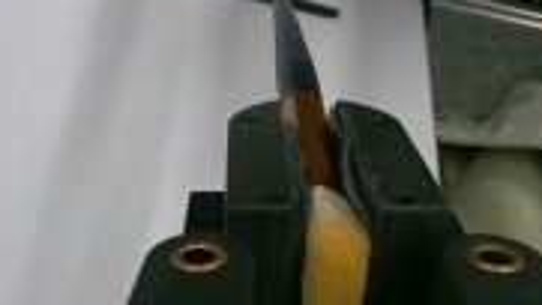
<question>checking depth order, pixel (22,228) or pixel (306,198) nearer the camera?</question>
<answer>pixel (306,198)</answer>
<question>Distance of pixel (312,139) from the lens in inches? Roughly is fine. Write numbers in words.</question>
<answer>five inches</answer>
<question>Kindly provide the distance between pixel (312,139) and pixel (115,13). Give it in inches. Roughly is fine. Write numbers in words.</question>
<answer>nine inches</answer>
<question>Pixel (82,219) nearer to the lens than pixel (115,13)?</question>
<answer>yes</answer>
